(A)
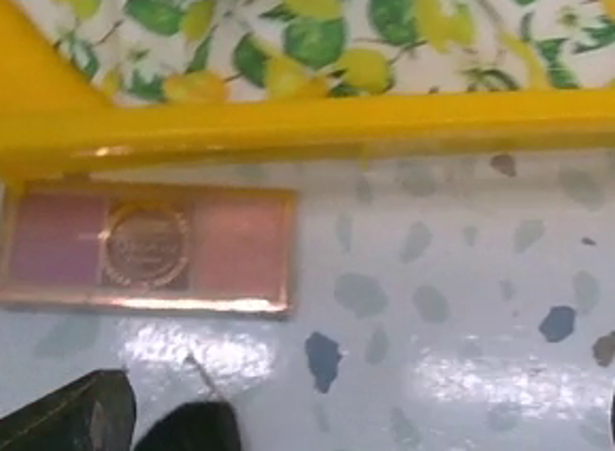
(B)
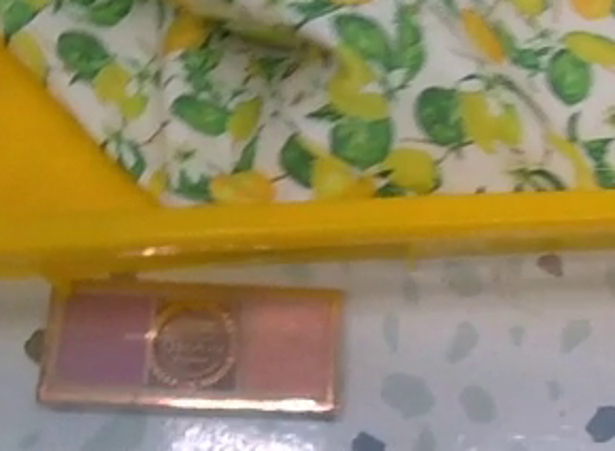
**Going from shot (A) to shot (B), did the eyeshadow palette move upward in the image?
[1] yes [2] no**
[2]

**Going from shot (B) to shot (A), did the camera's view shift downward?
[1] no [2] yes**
[2]

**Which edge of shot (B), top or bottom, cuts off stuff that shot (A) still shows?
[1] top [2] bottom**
[2]

